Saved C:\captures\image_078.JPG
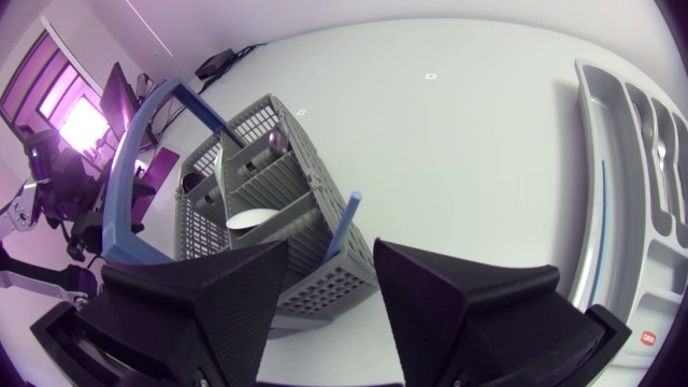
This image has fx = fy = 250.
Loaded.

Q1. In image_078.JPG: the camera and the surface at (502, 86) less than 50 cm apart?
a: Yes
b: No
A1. a: Yes

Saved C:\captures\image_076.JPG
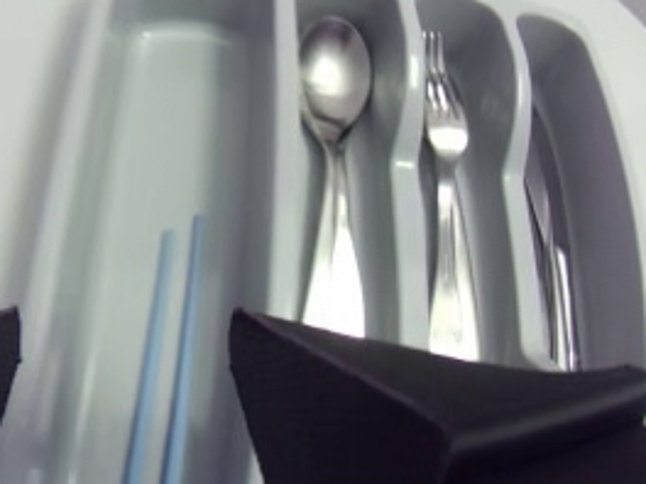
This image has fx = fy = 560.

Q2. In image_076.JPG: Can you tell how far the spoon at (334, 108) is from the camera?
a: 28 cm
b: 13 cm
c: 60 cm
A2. a: 28 cm

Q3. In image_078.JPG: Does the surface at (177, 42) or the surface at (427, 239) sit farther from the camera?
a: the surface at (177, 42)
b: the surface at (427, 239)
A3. a: the surface at (177, 42)

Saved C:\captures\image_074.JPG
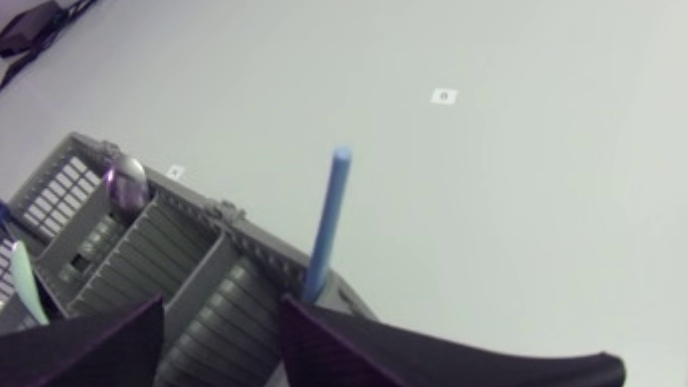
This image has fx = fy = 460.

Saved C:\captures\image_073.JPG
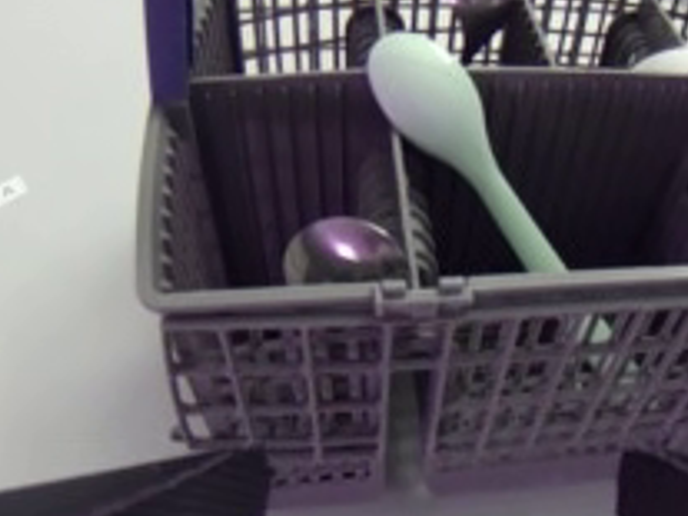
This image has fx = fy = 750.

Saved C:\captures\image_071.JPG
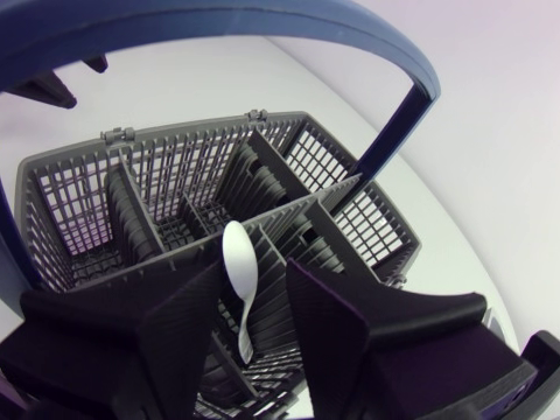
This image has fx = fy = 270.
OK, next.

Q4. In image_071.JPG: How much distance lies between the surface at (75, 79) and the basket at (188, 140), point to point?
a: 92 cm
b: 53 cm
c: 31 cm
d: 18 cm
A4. c: 31 cm

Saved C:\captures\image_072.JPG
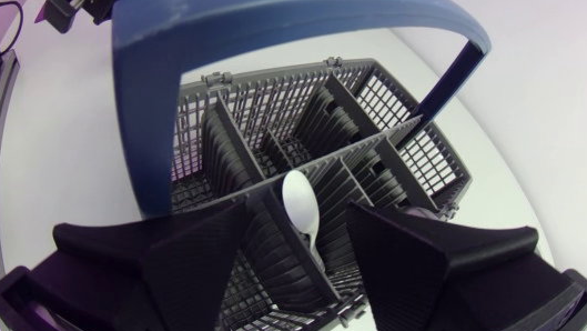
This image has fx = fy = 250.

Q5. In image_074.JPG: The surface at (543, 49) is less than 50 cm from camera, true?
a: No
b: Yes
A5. b: Yes

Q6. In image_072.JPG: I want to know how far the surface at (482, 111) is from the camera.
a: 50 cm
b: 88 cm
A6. a: 50 cm

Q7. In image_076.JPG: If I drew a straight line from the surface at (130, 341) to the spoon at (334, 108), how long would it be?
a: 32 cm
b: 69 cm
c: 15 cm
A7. c: 15 cm

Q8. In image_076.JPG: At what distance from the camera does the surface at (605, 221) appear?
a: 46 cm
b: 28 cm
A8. b: 28 cm

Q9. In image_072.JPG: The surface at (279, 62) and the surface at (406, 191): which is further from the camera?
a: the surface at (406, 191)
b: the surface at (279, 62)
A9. b: the surface at (279, 62)

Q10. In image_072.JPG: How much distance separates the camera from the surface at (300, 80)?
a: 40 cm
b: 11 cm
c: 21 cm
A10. c: 21 cm

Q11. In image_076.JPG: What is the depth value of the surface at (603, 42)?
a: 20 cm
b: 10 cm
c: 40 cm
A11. c: 40 cm

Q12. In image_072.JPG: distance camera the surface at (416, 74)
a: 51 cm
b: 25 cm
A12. a: 51 cm

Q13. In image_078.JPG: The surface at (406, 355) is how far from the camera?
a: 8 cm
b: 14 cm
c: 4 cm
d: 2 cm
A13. a: 8 cm

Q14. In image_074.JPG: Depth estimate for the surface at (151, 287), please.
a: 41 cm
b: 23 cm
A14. b: 23 cm

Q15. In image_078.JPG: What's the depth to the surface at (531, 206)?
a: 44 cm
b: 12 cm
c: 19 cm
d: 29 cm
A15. c: 19 cm

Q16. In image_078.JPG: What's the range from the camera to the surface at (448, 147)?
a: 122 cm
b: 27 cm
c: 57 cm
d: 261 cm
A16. b: 27 cm

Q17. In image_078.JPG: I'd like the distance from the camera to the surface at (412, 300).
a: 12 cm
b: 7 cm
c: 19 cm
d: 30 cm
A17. b: 7 cm

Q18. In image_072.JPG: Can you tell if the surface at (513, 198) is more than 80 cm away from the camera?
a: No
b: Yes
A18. a: No

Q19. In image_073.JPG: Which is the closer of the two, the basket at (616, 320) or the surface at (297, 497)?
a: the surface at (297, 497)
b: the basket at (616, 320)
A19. b: the basket at (616, 320)

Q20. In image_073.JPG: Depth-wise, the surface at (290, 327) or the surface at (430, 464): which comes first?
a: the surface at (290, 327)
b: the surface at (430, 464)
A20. a: the surface at (290, 327)

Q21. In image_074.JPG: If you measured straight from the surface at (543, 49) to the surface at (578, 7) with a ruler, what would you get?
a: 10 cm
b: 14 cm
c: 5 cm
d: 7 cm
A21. d: 7 cm

